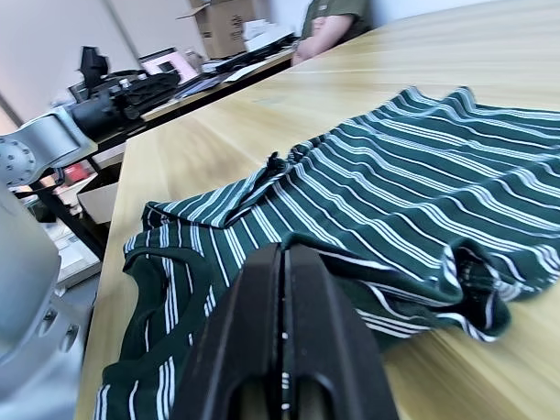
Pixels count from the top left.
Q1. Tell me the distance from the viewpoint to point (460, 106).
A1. 30.6 centimetres

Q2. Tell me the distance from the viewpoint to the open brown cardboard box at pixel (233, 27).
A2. 141.1 centimetres

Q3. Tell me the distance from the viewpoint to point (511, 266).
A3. 15.0 centimetres

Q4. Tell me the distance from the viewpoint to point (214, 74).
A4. 142.1 centimetres

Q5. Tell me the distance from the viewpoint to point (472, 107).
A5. 30.2 centimetres

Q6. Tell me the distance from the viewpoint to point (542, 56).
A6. 35.2 centimetres

